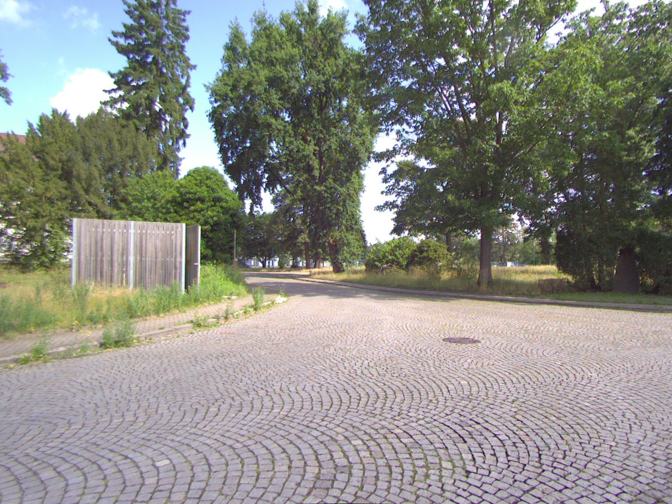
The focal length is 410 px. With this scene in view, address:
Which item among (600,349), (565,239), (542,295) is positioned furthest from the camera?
(565,239)

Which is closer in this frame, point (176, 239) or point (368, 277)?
point (176, 239)

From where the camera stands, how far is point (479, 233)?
65.9 feet

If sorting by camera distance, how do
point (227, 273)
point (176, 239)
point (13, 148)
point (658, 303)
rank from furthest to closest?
1. point (13, 148)
2. point (227, 273)
3. point (658, 303)
4. point (176, 239)

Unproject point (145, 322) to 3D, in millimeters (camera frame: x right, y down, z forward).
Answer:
(-4711, 1672, 10368)

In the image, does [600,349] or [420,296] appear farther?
[420,296]

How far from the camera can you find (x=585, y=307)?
14.4m

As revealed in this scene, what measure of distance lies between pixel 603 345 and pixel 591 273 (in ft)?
53.3

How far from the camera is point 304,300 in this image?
16403 mm

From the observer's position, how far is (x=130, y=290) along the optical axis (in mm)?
11389

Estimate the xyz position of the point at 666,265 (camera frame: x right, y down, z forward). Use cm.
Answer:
(1577, 61, 1927)

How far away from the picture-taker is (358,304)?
48.0 feet

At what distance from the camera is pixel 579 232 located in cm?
2087

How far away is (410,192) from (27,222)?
22.6m

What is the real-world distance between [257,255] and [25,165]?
54.3m

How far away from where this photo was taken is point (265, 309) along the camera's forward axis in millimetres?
13610

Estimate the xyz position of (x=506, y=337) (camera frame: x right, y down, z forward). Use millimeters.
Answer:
(3539, 1699, 8456)

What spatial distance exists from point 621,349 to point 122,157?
30.8 metres

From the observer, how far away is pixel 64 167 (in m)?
28.5

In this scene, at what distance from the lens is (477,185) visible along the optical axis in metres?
22.7

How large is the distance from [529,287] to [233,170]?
33814 mm

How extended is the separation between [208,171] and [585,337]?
2152 centimetres

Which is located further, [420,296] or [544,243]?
[544,243]
